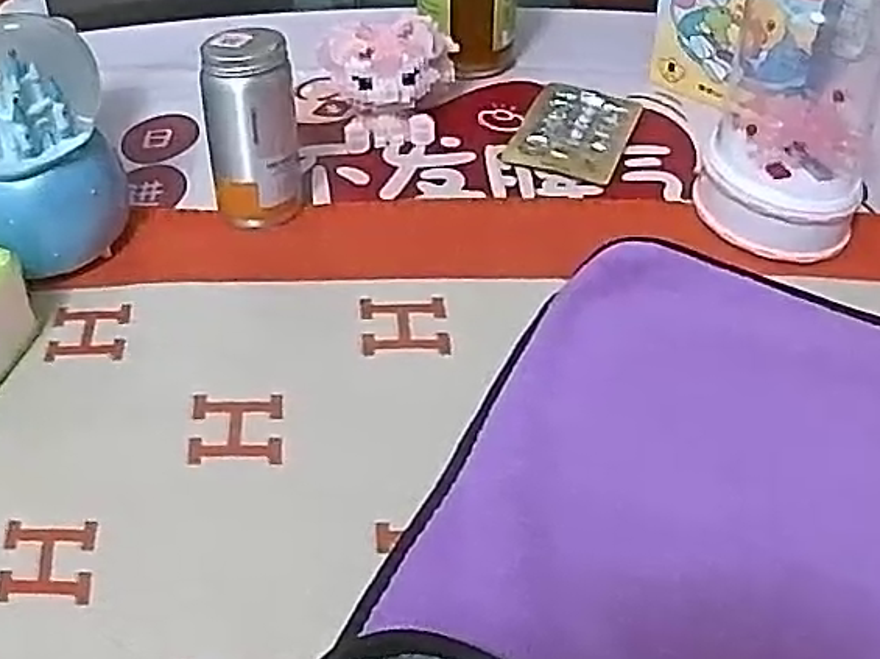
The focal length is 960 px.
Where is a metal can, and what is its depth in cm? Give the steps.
Pixel: (249, 128)
Edge pixels: (202, 133), (297, 121)
Apparent size = √((297 - 202)² + (133 - 121)²) = 96 px
Physical size ≈ 5.4 cm
Distance = focal length · physical size / apparent size = 960 · 5.4 / 96 = 54.0 cm
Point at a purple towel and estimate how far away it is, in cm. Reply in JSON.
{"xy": [735, 502], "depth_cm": 42.2}
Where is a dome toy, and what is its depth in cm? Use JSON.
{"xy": [790, 114], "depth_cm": 48.4}
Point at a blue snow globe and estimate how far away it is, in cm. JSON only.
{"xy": [38, 159], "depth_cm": 48.1}
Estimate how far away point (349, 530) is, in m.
0.419
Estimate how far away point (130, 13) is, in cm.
79.3
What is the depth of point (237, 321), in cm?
50.2
